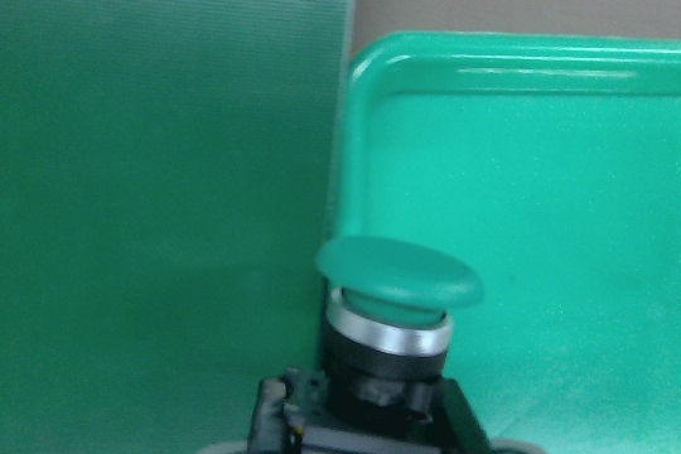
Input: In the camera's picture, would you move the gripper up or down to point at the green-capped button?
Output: Up.
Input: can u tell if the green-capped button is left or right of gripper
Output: Right.
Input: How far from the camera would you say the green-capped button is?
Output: 149 mm.
